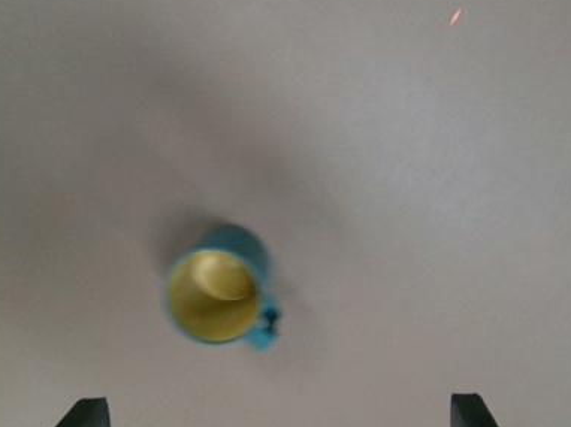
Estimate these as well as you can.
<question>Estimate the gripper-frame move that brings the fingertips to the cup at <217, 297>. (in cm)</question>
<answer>It's 8.0 cm left, 7.8 cm down and 36.4 cm forward.</answer>
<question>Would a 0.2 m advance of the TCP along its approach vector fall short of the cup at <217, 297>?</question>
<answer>yes</answer>
